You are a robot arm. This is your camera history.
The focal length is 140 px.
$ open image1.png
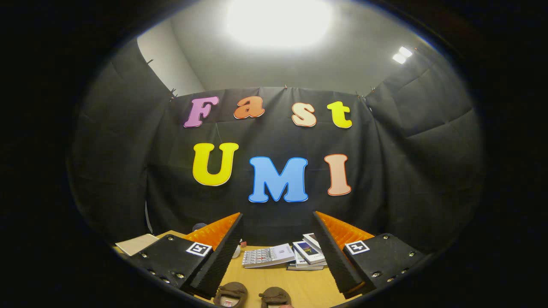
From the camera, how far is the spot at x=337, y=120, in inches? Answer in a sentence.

Measured from the camera, the spot at x=337, y=120 is 35.8 inches away.

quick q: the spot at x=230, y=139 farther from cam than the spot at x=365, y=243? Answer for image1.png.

Yes

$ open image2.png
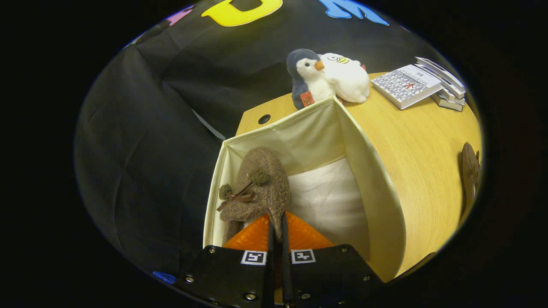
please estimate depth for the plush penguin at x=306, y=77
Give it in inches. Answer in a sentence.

The distance between the lens and the plush penguin at x=306, y=77 is 11.2 inches.

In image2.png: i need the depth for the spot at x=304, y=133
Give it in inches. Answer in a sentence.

The spot at x=304, y=133 appears at a camera distance of 7.8 inches.

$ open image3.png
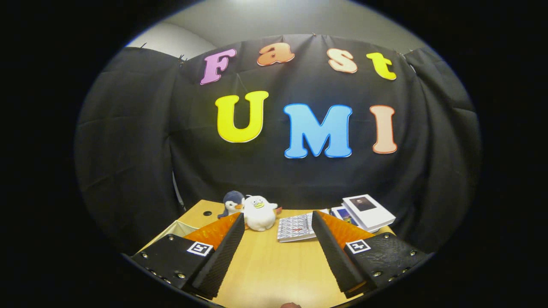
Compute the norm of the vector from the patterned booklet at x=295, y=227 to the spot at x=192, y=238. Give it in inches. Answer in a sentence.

A string stretched from the patterned booklet at x=295, y=227 to the spot at x=192, y=238 would measure 22.2 inches.

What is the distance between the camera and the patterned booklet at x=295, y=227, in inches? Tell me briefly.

The depth of the patterned booklet at x=295, y=227 is 21.7 inches.

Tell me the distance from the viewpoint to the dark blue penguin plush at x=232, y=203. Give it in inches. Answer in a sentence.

The distance between the lens and the dark blue penguin plush at x=232, y=203 is 21.9 inches.

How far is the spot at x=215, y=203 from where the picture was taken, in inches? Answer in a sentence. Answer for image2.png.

The estimated depth of the spot at x=215, y=203 from the camera is 6.1 inches.

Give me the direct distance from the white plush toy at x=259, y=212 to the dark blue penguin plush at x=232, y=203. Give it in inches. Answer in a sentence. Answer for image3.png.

As the crow flies, the white plush toy at x=259, y=212 to the dark blue penguin plush at x=232, y=203 is 5.1 inches.

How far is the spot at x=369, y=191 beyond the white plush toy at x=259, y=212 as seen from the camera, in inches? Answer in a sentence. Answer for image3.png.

Along the optical axis, the spot at x=369, y=191 is offset behind the white plush toy at x=259, y=212 by 3.8 inches.

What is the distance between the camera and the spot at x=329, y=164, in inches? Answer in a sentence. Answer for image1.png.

The distance from the camera to the spot at x=329, y=164 is 33.1 inches.

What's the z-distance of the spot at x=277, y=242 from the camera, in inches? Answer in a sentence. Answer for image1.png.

The distance from the camera to the spot at x=277, y=242 is 27.9 inches.

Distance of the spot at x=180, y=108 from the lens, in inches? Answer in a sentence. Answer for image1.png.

The spot at x=180, y=108 lies at roughly 36.1 inches from the camera.

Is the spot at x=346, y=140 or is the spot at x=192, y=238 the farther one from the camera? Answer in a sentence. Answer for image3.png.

Of the spot at x=346, y=140 and the spot at x=192, y=238, the more remote from the camera is the spot at x=346, y=140.

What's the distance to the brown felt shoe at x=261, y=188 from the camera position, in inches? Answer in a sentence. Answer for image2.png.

The scene depth at the brown felt shoe at x=261, y=188 is 5.8 inches.

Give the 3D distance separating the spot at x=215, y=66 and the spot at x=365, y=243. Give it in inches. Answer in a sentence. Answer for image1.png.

In the real scene, the spot at x=215, y=66 and the spot at x=365, y=243 are separated by 97.7 inches, point to point.

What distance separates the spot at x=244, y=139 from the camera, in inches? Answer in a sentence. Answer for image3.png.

Measured from the camera, the spot at x=244, y=139 is 29.1 inches away.

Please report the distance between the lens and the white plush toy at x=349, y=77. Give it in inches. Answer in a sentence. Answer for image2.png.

Seen from the camera, the white plush toy at x=349, y=77 lies at a depth of 10.7 inches.

